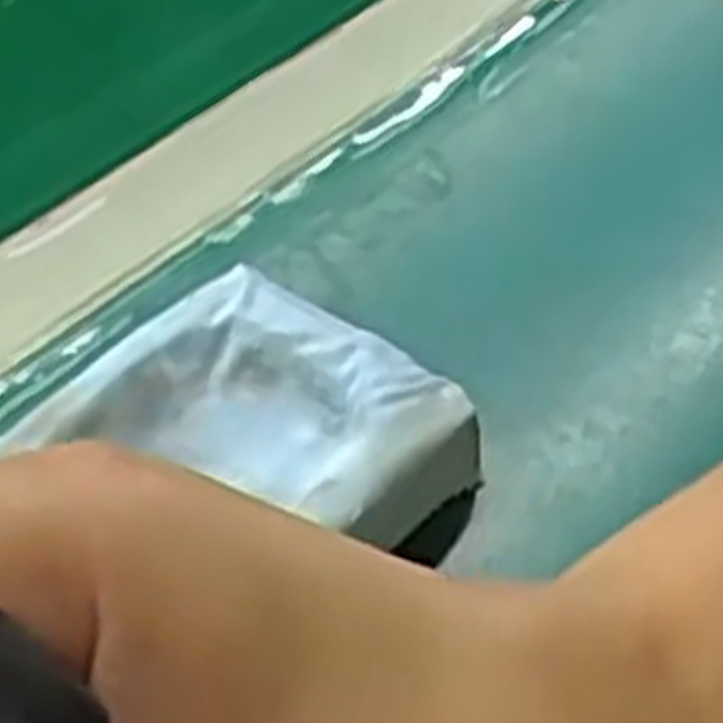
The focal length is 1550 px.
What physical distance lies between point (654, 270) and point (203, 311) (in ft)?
1.657

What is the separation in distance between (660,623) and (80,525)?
0.081 meters

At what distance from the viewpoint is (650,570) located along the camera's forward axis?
21.9 cm

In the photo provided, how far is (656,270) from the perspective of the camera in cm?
85.8

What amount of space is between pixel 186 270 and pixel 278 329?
55mm

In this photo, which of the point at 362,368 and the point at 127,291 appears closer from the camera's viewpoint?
the point at 362,368

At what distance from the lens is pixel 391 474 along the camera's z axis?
364 mm

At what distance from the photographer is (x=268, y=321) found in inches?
15.54

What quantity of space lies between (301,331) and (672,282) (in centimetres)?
51.0

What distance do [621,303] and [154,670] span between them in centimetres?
73.7

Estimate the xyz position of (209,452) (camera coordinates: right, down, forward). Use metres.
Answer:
(-0.037, 0.022, 0.385)

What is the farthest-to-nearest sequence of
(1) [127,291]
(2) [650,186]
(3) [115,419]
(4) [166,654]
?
(2) [650,186]
(1) [127,291]
(3) [115,419]
(4) [166,654]

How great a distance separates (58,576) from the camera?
0.168 meters

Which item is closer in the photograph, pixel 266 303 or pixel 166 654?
pixel 166 654

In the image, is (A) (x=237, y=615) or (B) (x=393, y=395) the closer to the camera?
(A) (x=237, y=615)

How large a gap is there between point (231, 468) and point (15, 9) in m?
0.319

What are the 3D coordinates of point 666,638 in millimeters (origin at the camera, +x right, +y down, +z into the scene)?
(40, 36, 208)

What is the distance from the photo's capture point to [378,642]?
0.583 ft

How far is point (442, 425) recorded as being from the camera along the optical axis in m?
0.378

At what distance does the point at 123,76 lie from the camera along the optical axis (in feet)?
2.273

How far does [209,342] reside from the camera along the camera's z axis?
1.292ft

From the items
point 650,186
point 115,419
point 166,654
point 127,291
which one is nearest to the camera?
point 166,654

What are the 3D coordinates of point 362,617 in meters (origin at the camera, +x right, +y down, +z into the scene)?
(0.000, 0.029, 0.179)
